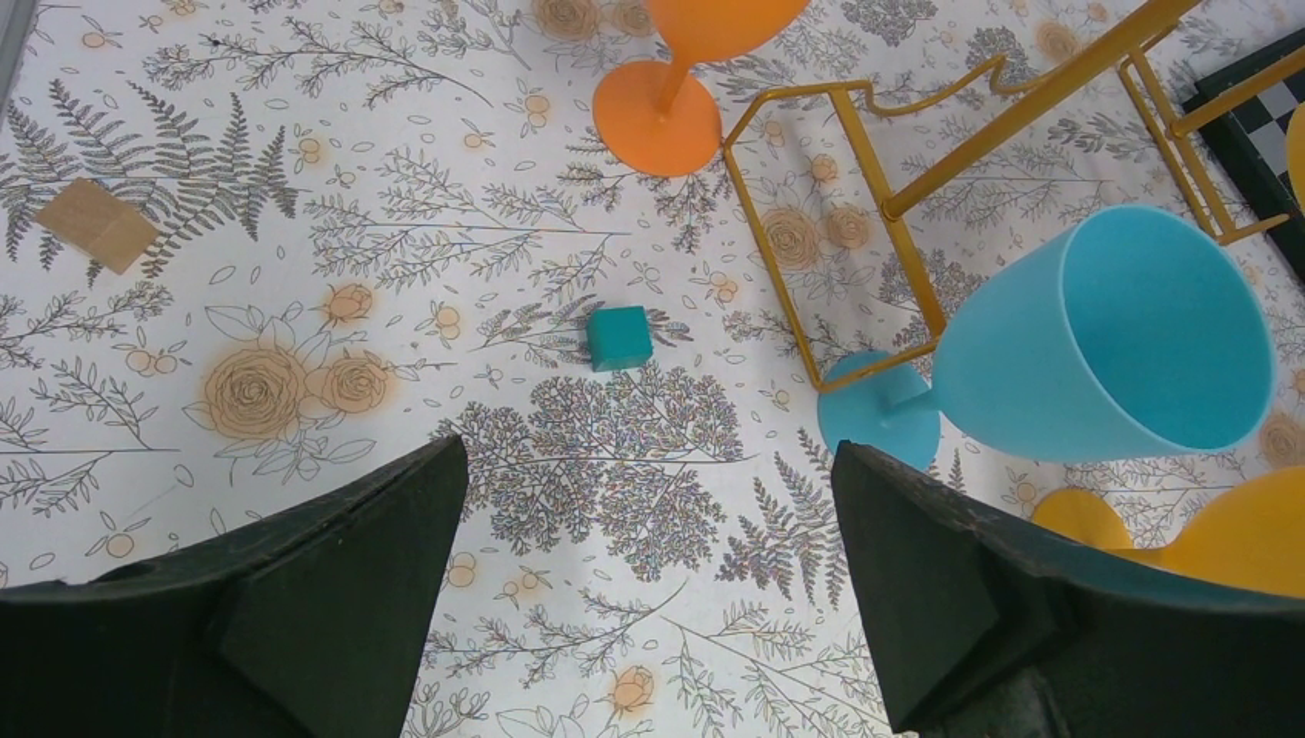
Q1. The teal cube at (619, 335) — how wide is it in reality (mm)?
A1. 31mm

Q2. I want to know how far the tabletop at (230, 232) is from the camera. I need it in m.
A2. 0.304m

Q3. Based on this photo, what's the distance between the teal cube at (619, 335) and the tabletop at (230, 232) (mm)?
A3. 187mm

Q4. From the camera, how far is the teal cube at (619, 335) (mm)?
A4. 311mm

